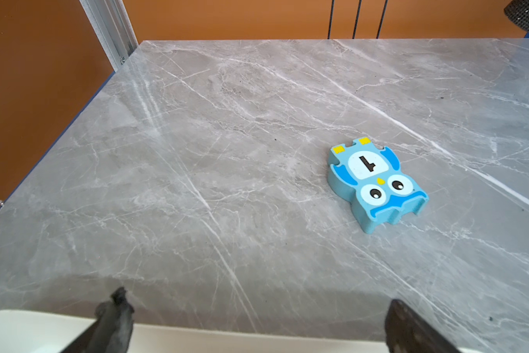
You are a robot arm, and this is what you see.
Query: Tell me which way, left or right, the TCP should go for the blue owl block.
Result: Confirmed: right.
Query: How far should I advance the hand so its fingertips are level with the blue owl block? Round it.
Result: Around 4 inches forward.
